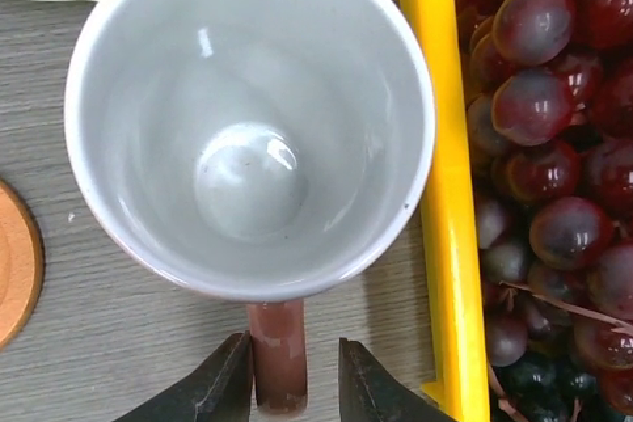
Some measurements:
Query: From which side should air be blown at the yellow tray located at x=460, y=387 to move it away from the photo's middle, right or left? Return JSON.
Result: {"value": "left"}
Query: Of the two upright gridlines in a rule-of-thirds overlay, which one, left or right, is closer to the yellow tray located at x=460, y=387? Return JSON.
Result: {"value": "right"}
